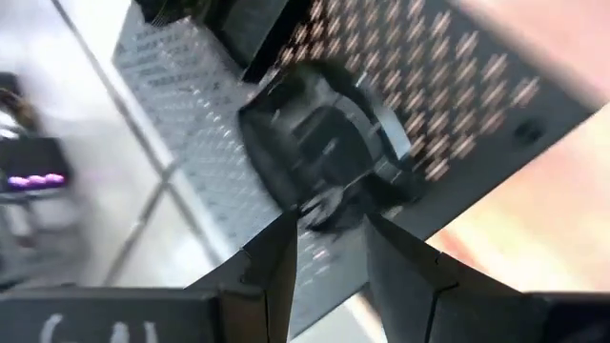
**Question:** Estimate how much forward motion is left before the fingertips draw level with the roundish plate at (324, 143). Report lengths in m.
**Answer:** 0.074 m

